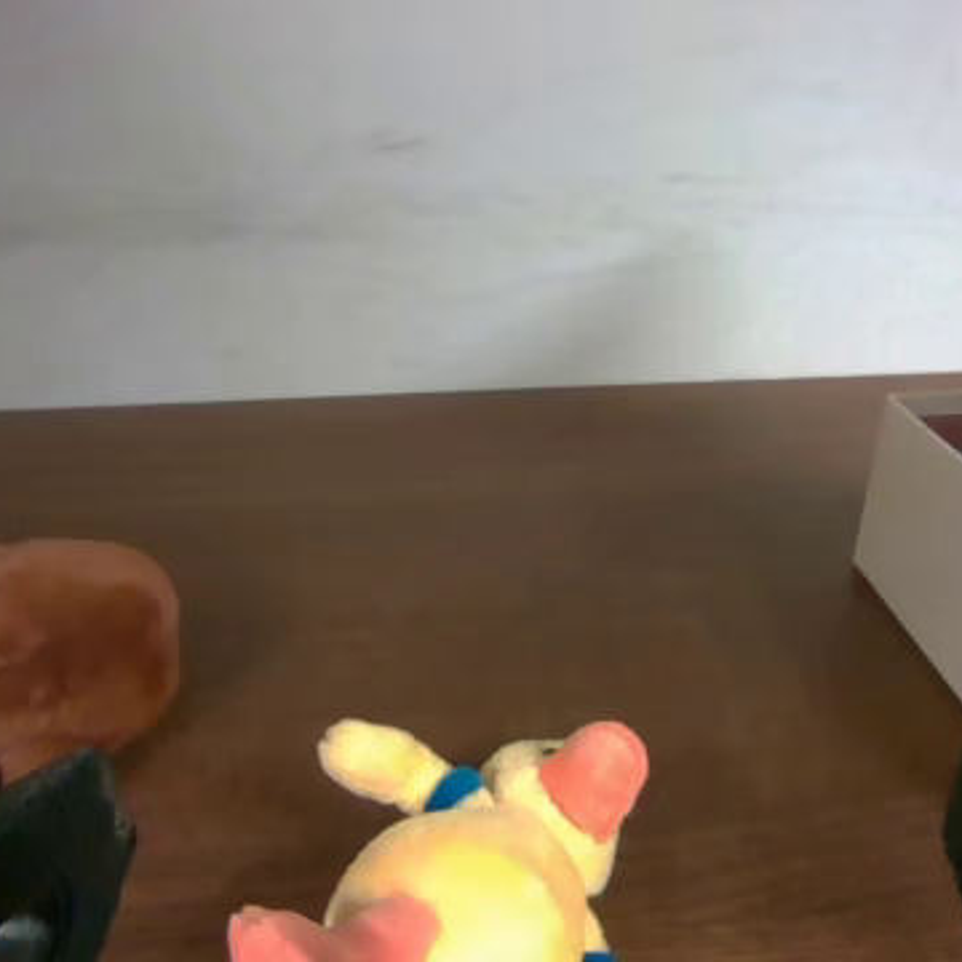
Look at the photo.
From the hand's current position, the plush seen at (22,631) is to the left.
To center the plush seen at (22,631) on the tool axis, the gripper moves 17.4 cm left and 9.9 cm down.
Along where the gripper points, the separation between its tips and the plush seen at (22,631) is 16.4 cm.
